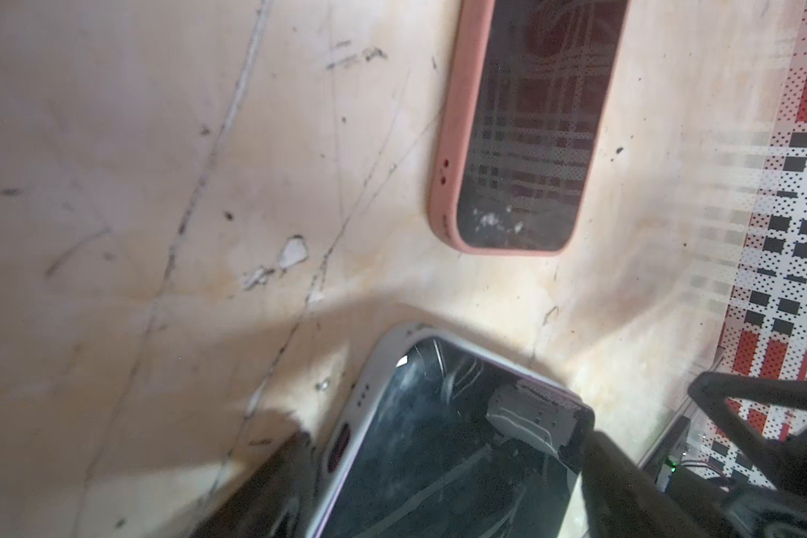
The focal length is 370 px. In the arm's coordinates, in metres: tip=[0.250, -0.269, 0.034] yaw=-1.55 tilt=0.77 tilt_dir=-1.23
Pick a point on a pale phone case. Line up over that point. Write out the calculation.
Pale phone case: pixel (357, 413)
Spot straight below the gripper: (408, 426)
Offset right in the image: about -0.013 m
Offset up in the image: about 0.008 m
Image right, in the arm's axes = (cos(yaw), sin(yaw)) = (cos(-1.55), sin(-1.55)) = (0.021, -1.000)
Image up, in the arm's axes = (-sin(yaw), cos(yaw)) = (1.000, 0.021)
Move = offset right * image right + offset up * image up = -0.013 * (0.021, -1.000) + 0.008 * (1.000, 0.021) = (0.008, 0.013) m
Target = tip + move = (0.250, -0.269) + (0.008, 0.013) = (0.258, -0.256) m
Length of the move = sqrt(0.008^2 + 0.013^2) = 0.015 m
Lined up before moving (within 0.02 m)? 0.015 < 0.02, so yes
